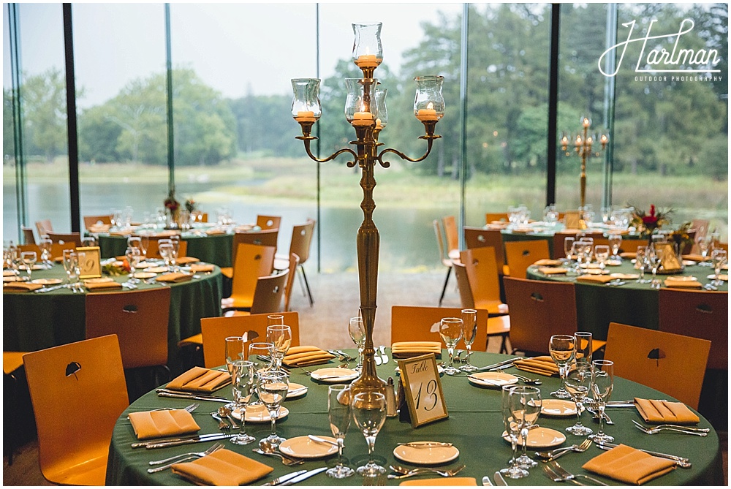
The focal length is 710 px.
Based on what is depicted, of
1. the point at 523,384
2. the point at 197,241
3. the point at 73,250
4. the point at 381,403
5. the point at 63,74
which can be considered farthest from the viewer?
the point at 63,74

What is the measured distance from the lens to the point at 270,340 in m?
2.46

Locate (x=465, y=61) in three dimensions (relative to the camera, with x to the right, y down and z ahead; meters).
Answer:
(1.39, -2.55, 9.95)

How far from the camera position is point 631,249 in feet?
19.9

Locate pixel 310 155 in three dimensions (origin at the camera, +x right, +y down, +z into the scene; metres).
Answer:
(-0.18, -0.29, 2.33)

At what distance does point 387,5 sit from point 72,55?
4.37m

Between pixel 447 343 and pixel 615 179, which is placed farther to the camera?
pixel 615 179

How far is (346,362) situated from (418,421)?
0.74 metres

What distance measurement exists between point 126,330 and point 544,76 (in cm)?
771

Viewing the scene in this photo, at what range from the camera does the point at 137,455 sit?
195 cm

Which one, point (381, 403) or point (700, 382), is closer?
point (381, 403)

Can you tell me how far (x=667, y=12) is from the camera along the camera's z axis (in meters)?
9.50

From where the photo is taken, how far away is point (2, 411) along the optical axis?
3906 mm

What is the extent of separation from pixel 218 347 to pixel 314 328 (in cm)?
385

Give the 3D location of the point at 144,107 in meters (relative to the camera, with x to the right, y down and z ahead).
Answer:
(-3.08, -1.90, 9.94)

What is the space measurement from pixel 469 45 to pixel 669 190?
3.44 meters

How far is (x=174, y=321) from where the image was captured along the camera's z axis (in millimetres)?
4594

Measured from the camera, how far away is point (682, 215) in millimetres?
9984

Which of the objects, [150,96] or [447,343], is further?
[150,96]

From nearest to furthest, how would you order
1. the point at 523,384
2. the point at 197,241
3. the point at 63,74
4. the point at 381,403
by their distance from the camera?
the point at 381,403, the point at 523,384, the point at 197,241, the point at 63,74

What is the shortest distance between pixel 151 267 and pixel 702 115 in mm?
7739

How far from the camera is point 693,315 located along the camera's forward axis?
3971mm

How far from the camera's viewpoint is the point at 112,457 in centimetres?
204
